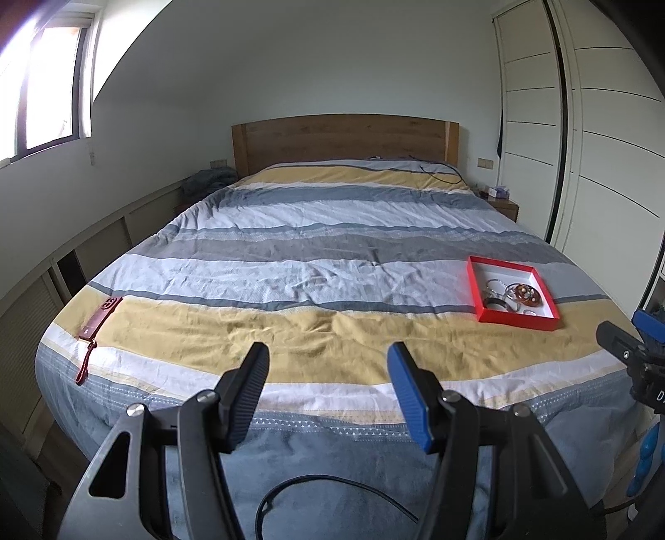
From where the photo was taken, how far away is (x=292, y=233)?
828 mm

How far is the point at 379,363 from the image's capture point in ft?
1.210

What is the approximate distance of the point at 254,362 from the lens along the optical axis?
9.6 cm

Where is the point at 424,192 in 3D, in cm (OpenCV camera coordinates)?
(55.7, -50.8, 135.5)

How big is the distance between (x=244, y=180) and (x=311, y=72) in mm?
1048

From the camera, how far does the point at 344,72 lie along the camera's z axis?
1.519 m

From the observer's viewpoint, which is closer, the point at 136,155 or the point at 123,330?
the point at 123,330

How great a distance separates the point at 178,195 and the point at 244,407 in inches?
87.22

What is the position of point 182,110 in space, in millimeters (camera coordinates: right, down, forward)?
(-1232, -1431, 1536)

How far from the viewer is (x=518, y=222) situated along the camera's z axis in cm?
164.8

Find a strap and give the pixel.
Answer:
(84, 365)

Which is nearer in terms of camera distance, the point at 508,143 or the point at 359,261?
the point at 359,261

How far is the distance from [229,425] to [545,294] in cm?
66.7

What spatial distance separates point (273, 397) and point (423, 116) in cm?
217.5

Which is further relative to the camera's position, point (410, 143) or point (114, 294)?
point (410, 143)

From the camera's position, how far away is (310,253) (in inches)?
27.29

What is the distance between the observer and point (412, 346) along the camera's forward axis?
39.4cm

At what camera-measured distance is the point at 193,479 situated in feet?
0.131
